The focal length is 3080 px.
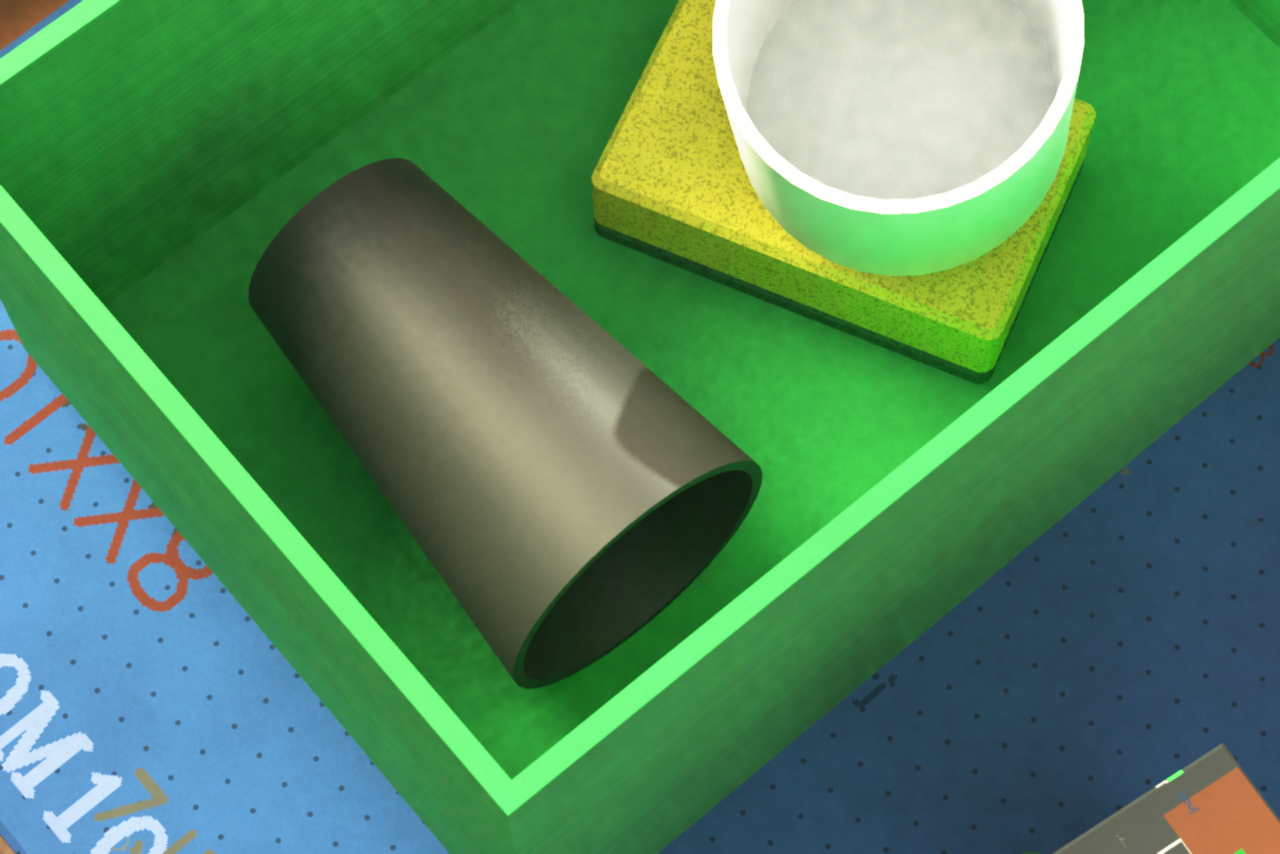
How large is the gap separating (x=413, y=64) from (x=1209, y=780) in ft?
0.923

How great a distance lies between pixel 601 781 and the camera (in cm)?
62.7

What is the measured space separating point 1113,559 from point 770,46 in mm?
149

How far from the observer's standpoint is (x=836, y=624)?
667mm

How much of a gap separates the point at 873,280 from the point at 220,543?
167 mm

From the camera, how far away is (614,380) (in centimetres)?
68.8

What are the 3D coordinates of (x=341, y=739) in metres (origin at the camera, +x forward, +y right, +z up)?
(0.727, -0.070, -0.074)

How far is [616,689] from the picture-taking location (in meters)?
0.728

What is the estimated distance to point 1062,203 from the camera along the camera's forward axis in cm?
76.0

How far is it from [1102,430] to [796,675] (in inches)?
3.68

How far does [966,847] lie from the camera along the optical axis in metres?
0.716

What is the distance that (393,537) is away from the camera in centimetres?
74.4

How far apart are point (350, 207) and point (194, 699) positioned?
12.4cm

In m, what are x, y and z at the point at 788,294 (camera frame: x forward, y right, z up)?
(0.756, 0.036, 0.032)

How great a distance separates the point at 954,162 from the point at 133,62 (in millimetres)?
194

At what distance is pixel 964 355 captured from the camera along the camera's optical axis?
2.442ft

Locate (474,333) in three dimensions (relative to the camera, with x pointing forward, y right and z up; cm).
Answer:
(68.9, -3.7, 2.1)

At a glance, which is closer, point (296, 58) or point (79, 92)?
point (79, 92)

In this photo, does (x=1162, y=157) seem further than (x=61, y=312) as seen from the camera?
Yes

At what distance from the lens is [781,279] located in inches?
29.52

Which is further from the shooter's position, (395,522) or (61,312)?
(395,522)
